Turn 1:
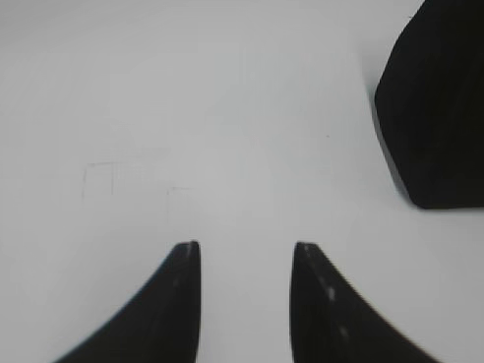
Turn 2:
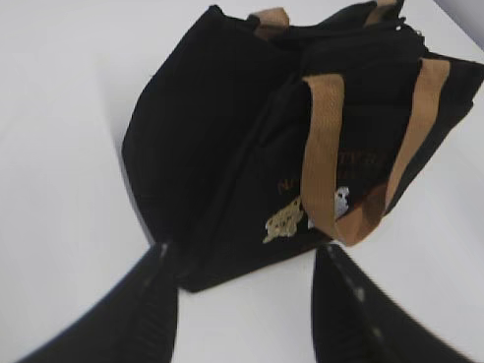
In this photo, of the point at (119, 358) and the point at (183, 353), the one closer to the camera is the point at (119, 358).
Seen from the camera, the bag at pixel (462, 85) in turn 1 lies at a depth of 279mm.
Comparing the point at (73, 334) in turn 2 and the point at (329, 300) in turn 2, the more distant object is the point at (329, 300) in turn 2.
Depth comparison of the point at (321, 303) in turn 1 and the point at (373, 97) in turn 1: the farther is the point at (373, 97) in turn 1.
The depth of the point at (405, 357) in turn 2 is 74mm.
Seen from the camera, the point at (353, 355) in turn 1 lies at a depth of 74mm.
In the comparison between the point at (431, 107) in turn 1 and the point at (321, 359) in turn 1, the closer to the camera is the point at (321, 359) in turn 1.
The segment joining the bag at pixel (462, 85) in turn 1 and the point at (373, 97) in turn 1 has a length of 114mm.
